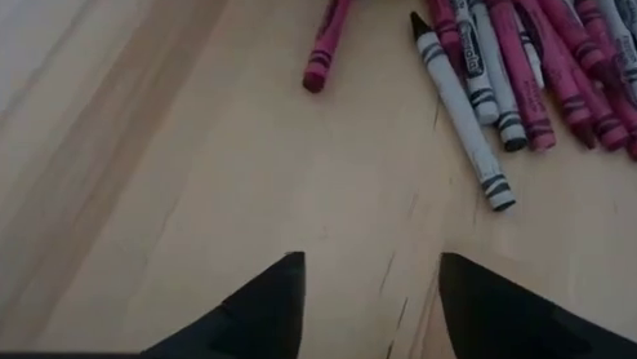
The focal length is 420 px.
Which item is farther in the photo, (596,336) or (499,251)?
(499,251)

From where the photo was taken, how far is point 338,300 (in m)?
0.13

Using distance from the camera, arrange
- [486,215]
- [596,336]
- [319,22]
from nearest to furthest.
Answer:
[596,336], [486,215], [319,22]

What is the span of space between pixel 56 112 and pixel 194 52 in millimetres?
54

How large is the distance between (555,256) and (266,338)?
123 millimetres

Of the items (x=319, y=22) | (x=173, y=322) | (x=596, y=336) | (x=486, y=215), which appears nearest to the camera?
(x=596, y=336)

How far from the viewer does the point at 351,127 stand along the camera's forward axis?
16.0 centimetres

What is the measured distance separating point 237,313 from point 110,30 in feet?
0.47

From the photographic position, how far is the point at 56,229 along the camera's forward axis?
0.449 ft

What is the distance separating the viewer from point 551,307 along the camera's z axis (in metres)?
0.07

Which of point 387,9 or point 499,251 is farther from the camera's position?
point 387,9

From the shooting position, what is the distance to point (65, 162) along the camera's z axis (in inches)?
5.76

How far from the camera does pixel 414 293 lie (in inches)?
5.37

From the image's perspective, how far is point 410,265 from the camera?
14.0 centimetres

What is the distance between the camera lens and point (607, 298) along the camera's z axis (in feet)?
0.46

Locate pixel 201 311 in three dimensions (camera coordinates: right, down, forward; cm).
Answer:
(-3.6, 4.1, 13.0)

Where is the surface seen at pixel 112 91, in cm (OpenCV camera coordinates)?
(-7.5, -3.2, 15.9)

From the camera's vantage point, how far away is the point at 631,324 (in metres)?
0.14

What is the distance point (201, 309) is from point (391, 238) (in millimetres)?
66

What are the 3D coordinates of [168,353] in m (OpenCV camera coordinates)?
(-0.021, 0.024, 0.058)

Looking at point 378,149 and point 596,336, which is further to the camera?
point 378,149

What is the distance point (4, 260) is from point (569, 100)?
209 millimetres

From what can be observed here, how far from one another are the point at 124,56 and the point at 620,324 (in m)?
0.21
